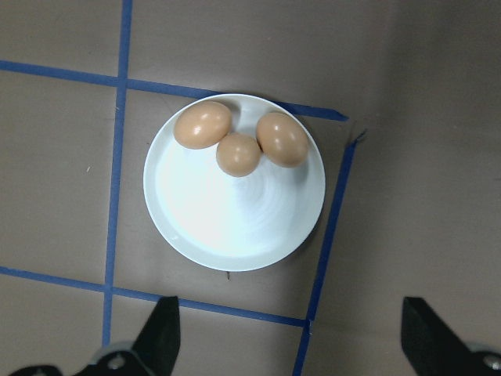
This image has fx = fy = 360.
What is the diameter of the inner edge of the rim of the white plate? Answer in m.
0.174
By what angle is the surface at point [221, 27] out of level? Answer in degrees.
0
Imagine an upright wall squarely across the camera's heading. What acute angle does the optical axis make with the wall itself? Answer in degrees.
15
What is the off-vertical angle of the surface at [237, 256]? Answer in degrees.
78
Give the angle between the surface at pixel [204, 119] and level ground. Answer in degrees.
19
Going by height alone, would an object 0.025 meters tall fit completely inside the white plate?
no
